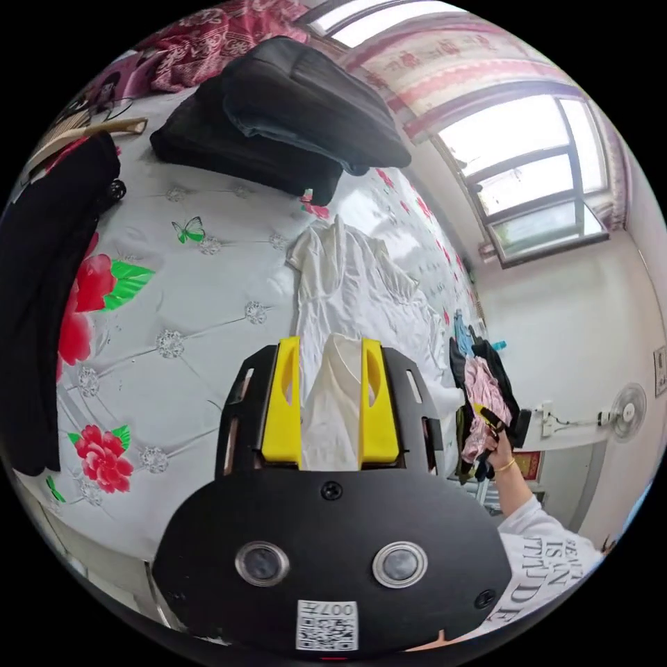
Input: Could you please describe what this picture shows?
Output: This fisheye view shows a gripper over a white garment on a flower-patterned surface, with dark folded clothes nearby, a window, a wall fan, and a person at the right holding a pink item.
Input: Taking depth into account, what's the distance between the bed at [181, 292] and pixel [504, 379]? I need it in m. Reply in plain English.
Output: My estimate is 1.507m.
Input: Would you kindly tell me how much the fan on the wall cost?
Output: I'm sorry, but I can't tell the fan's price from this photo.
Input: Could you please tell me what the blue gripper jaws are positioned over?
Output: The gripper jaws are actually yellow rather than blue, and they are positioned over a white garment.
